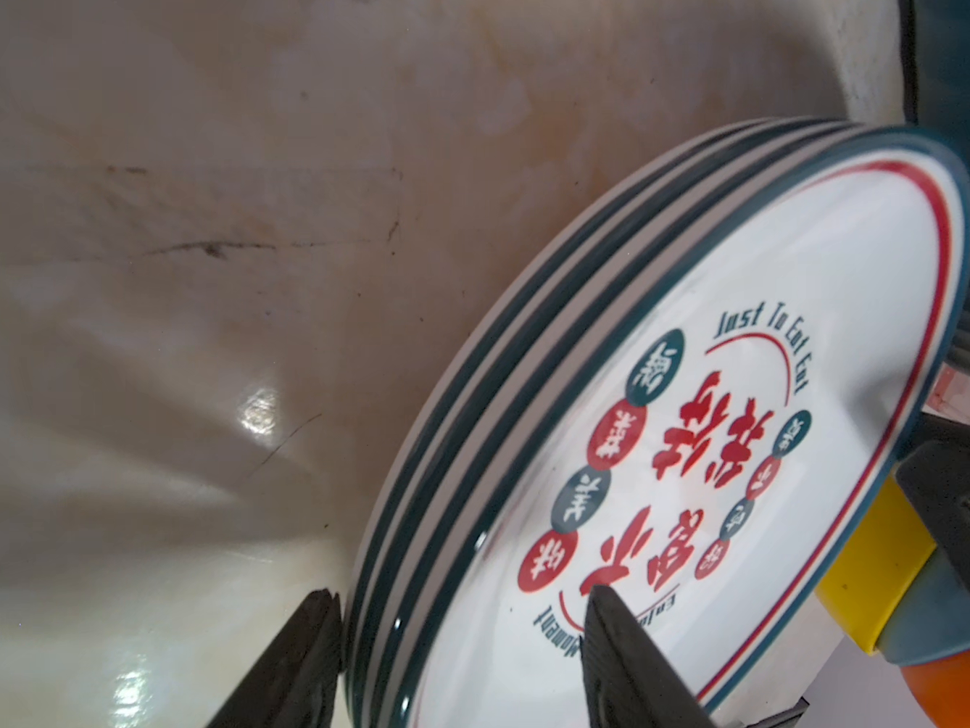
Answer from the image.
What's the approach-axis offset to the yellow bowl at <869, 560> from the fingertips?
a: 10.4 centimeters b: 20.6 centimeters c: 5.3 centimeters d: 2.7 centimeters
Answer:
a: 10.4 centimeters
lateral offset of the yellow bowl at <869, 560> from the gripper fingers?
a: left by 20.6 centimeters b: right by 20.6 centimeters
Answer:
b: right by 20.6 centimeters
